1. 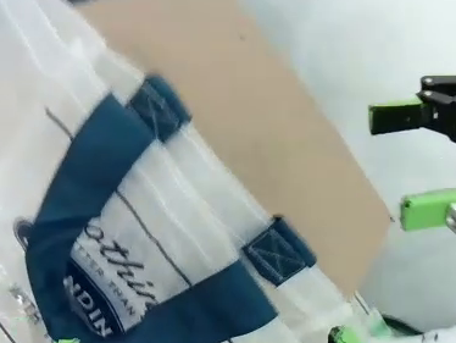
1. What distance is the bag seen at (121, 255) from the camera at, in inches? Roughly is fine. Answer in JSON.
{"result_in": 11}
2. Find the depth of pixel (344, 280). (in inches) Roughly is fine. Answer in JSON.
{"result_in": 26}
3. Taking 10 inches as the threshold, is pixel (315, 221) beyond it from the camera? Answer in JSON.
{"result": true}
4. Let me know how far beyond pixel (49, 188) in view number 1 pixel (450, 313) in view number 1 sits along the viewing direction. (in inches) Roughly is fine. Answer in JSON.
{"result_in": 46}
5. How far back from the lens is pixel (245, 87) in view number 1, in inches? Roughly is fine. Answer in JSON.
{"result_in": 27}
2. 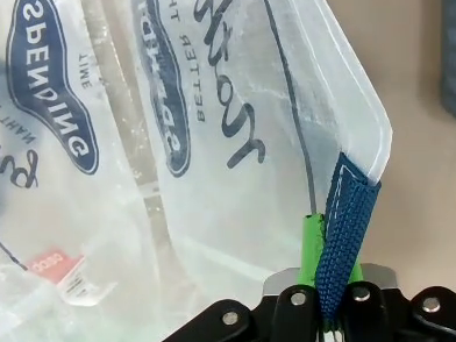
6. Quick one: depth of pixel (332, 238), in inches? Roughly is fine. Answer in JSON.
{"result_in": 4}
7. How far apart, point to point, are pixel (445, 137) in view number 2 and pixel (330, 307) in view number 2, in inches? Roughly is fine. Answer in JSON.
{"result_in": 10}
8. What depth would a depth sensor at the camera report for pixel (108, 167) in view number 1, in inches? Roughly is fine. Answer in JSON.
{"result_in": 10}
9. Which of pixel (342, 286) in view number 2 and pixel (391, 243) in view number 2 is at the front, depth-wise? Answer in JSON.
{"result": "pixel (342, 286) in view number 2"}
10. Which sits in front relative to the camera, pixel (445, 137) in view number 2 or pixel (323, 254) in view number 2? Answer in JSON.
{"result": "pixel (323, 254) in view number 2"}
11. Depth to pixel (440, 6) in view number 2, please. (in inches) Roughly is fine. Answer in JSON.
{"result_in": 11}
